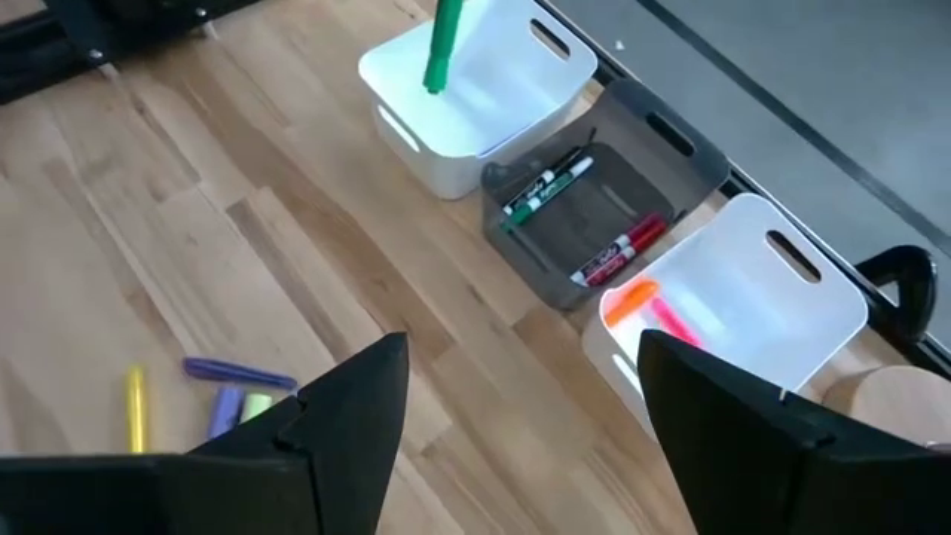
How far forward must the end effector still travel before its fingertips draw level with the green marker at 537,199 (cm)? The green marker at 537,199 is 36.4 cm ahead.
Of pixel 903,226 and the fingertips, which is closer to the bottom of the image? The fingertips are closer to the bottom edge than pixel 903,226.
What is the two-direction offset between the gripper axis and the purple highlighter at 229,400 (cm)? The gripper should go 20.4 cm left and 16.7 cm down.
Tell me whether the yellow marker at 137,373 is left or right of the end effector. Easy: left.
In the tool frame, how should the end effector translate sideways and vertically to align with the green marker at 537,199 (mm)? To line the gripper up with the green marker at 537,199 in its own frame, it should move 40 mm right and 47 mm down.
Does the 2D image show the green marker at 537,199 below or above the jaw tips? The green marker at 537,199 appears above the jaw tips in the 2D image.
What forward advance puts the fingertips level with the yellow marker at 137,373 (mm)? 220 mm.
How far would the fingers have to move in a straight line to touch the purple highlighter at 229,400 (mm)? It's 336 mm.
